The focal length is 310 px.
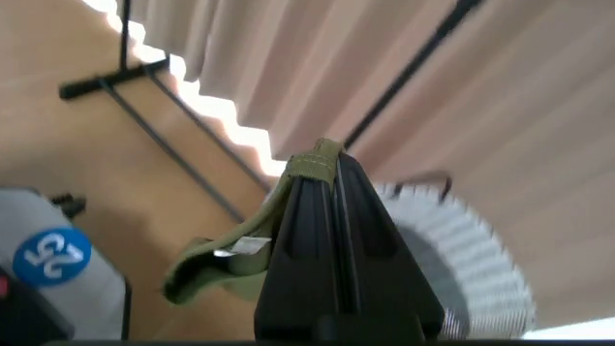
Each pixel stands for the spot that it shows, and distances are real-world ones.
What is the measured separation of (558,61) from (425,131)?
1.019ft

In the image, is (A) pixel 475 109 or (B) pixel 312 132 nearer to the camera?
(A) pixel 475 109

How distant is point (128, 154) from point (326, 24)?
0.649 metres

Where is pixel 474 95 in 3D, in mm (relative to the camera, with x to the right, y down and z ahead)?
(390, -181, 737)

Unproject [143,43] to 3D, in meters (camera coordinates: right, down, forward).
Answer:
(-0.588, -0.467, 1.121)

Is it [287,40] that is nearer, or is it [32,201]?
[32,201]

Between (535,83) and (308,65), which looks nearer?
(535,83)

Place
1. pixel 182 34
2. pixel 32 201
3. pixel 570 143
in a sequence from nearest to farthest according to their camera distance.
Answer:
1. pixel 32 201
2. pixel 570 143
3. pixel 182 34

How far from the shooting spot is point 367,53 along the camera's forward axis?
2.620 ft

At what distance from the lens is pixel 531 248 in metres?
0.919

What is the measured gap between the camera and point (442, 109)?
0.791 meters

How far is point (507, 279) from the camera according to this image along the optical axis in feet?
2.362

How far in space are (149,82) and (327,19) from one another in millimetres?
636

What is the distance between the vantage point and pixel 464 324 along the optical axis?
76.1cm

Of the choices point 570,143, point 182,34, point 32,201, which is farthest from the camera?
point 182,34

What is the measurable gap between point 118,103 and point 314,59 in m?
0.610

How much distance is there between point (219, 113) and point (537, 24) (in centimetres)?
89.3

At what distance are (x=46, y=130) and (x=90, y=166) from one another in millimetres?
156

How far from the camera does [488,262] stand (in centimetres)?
75.6

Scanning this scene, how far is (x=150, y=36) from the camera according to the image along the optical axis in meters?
1.105

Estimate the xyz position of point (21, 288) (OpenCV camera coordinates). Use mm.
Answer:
(-414, 167, 448)

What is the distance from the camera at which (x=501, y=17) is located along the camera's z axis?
0.623 metres

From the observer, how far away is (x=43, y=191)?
74.8cm
